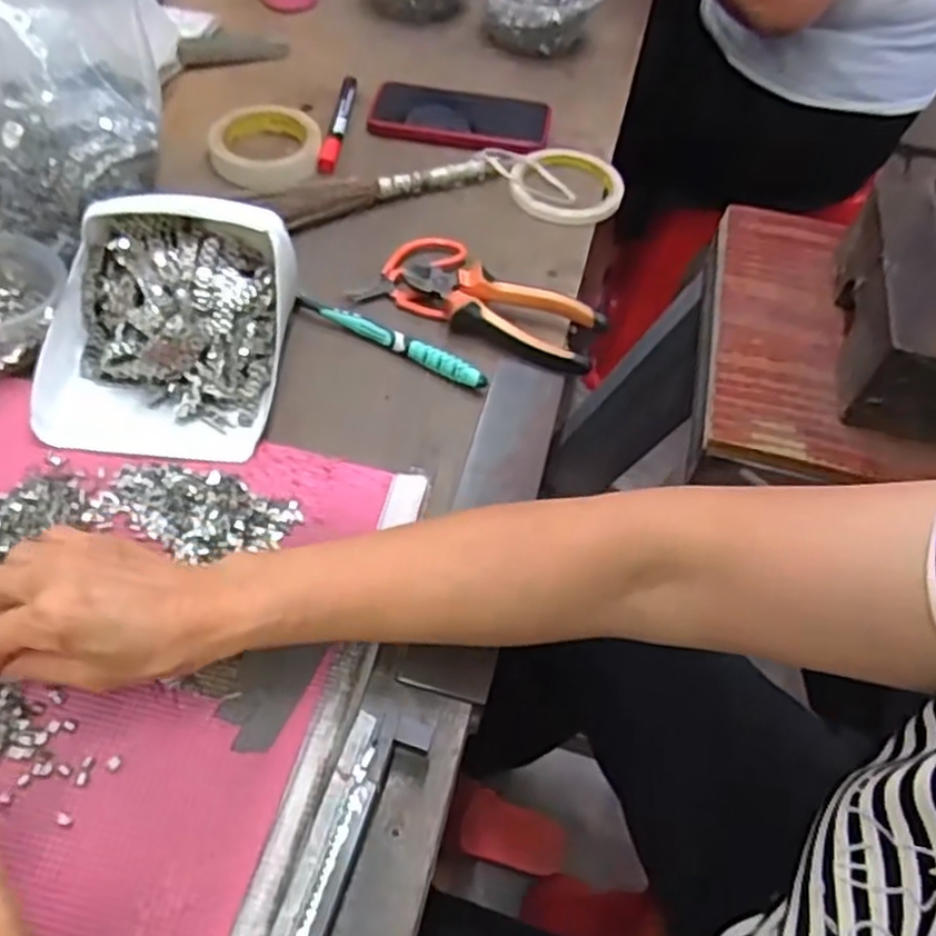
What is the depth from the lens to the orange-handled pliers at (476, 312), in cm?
58.9
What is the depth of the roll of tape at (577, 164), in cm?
71.0
